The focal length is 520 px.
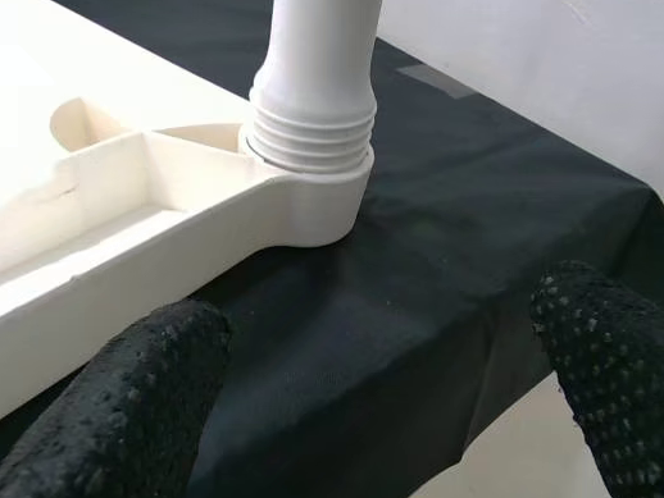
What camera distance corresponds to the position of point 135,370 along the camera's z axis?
0.069 m

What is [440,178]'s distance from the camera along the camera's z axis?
288 millimetres

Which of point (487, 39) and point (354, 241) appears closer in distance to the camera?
point (354, 241)

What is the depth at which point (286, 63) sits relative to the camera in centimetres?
19.6

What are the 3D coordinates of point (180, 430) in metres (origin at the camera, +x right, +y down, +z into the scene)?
(-0.022, 0.027, 0.075)

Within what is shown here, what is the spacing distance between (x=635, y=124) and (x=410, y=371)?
31.1 cm

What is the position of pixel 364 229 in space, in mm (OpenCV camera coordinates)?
(15, -9, 242)

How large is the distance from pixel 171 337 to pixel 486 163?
26.8 cm

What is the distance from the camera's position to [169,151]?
0.626ft

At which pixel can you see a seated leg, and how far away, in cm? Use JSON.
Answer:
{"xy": [315, 117], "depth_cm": 20.1}

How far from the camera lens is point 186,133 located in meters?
0.213

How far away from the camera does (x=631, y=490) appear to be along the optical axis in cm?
6.8

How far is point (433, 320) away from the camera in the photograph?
20.8 cm

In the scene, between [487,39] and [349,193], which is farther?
[487,39]

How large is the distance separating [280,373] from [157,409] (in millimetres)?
107

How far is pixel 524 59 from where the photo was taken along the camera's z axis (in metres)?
0.449

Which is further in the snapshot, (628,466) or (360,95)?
(360,95)

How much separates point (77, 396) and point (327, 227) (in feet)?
0.524
